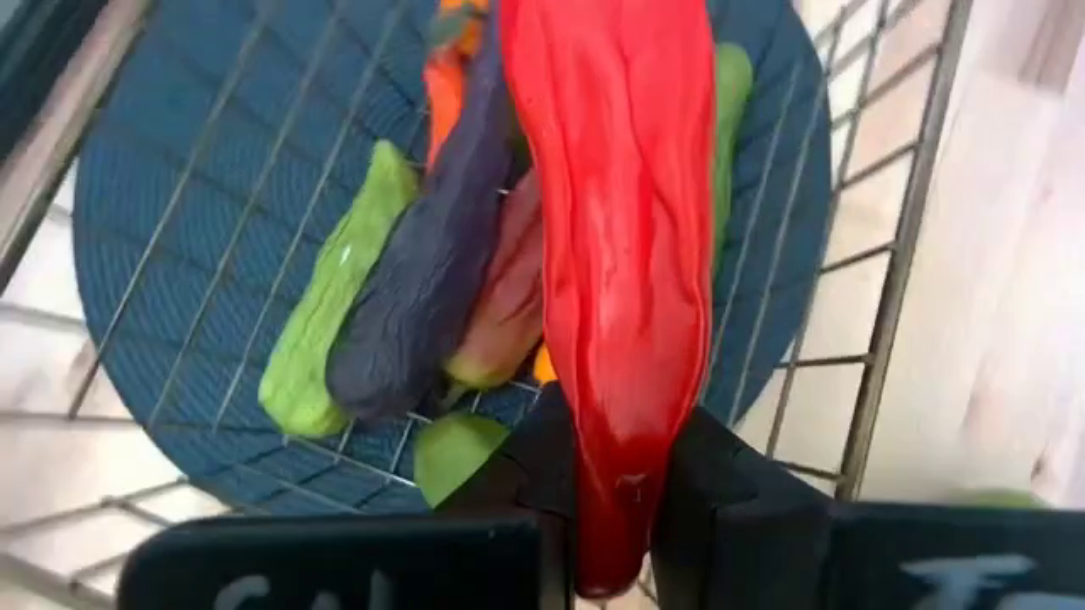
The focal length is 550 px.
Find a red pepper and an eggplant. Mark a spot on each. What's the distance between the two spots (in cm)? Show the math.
Red pepper: pixel (607, 68), depth ~ 8.0 cm
Eggplant: pixel (404, 324), depth ~ 19.7 cm
Offset across the image ~ 7.3 cm
Depth offset = 19.7 - 8.0 = 11.7 cm
Straight-line distance = sqrt(offset across the image**2 + depth offset**2) = sqrt(7.3**2 + 11.7**2) = 13.8 cm
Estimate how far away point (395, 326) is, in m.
0.197
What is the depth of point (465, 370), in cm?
22.2
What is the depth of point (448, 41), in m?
0.249
